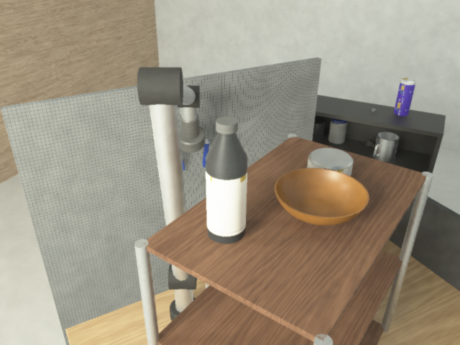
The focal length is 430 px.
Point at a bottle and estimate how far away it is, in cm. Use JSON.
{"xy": [226, 184], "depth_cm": 59.4}
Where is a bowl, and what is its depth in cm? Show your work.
Position in the image: (321, 195)
Opposite edges: (277, 196), (369, 196)
Span in the image = 369 - 277 = 92 px
True span ≈ 14.9 cm
Distance from the camera = focal length · true span / span in the image = 430 · 14.9 / 92 = 69.6 cm
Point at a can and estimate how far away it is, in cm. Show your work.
Position in the image: (330, 160)
Opposite edges: (309, 156), (352, 164)
Span in the image = √((352 - 309)² + (164 - 156)²) = 44 px
True span ≈ 8.2 cm
Distance from the camera = focal length · true span / span in the image = 430 · 8.2 / 44 = 80.1 cm
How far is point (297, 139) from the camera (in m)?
0.967
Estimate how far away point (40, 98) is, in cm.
333.4
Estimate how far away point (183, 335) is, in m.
0.763
